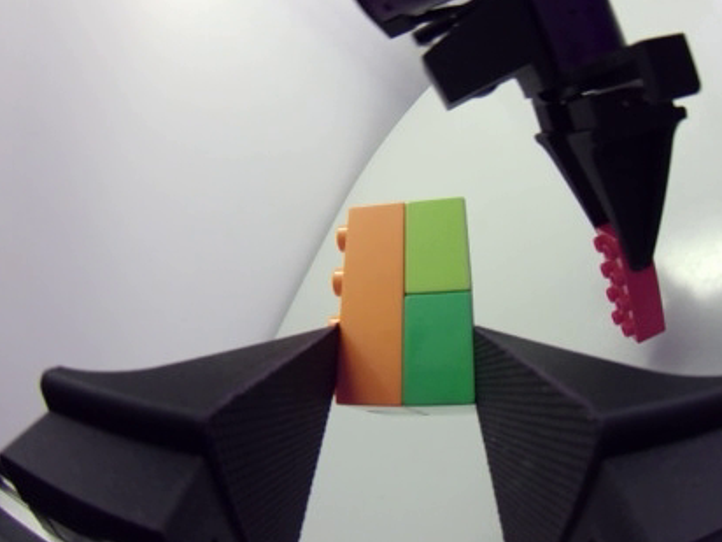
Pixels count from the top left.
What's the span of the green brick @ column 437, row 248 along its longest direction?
2.7 centimeters
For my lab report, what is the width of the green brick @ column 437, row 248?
1.7 centimeters
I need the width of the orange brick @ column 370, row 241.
1.7 centimeters
